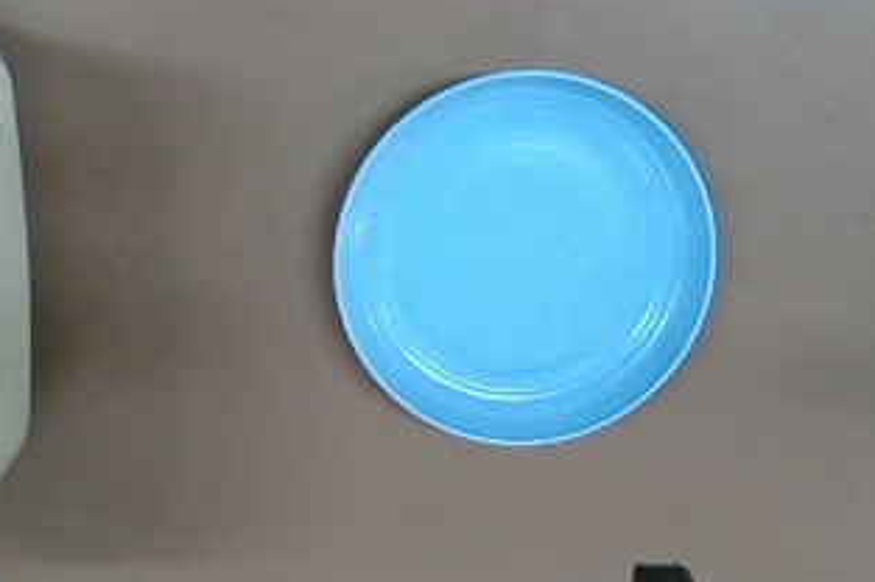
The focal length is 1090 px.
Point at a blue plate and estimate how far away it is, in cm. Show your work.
Pixel: (524, 244)
Edge pixels: (334, 257), (714, 257)
Apparent span = 714 - 334 = 380 px
True span ≈ 20.0 cm
Distance = focal length · true span / apparent span = 1090 · 20.0 / 380 = 57.4 cm
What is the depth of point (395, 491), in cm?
60.1
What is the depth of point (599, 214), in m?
0.573
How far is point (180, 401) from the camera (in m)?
0.585
